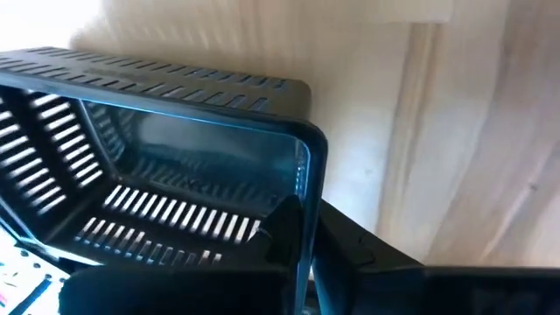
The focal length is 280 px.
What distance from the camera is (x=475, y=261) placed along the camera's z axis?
15.9 cm

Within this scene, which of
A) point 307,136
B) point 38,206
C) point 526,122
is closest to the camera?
point 307,136

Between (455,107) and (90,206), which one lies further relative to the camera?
(90,206)

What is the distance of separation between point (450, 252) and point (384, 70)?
0.116 m

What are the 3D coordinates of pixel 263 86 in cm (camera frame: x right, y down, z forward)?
(-0.6, -2.6, 10.1)

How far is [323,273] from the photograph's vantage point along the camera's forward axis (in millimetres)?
81

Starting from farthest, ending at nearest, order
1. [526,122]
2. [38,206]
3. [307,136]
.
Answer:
[38,206] → [526,122] → [307,136]

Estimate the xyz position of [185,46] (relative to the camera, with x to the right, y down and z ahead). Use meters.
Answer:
(-0.042, -0.050, 0.124)

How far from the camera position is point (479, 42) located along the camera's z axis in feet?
0.311

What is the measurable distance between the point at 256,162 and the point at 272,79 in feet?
0.161

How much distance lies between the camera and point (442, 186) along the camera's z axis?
134mm

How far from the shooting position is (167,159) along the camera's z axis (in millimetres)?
161

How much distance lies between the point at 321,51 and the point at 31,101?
133mm

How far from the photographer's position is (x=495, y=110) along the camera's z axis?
107 millimetres

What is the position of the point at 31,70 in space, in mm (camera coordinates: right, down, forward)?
(-84, -30, 94)

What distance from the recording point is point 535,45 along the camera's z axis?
0.300 feet

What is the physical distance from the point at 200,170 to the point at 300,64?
0.270 feet

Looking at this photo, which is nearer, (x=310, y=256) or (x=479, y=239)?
(x=310, y=256)

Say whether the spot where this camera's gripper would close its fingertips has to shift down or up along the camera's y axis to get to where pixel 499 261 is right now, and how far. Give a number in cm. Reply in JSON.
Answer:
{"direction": "down", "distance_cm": 3.6}

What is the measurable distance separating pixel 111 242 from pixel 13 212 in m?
0.044

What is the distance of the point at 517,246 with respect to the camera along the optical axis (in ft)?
0.471

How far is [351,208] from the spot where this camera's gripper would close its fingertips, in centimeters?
5.6

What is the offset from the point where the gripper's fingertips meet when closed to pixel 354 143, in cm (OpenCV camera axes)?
(2.4, -2.7, 2.2)

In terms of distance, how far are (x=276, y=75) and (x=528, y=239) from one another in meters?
0.147

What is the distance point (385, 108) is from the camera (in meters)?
0.118

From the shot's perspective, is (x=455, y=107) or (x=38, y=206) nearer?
(x=455, y=107)

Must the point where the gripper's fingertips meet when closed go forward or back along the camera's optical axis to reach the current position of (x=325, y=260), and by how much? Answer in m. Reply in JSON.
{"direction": "back", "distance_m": 0.031}
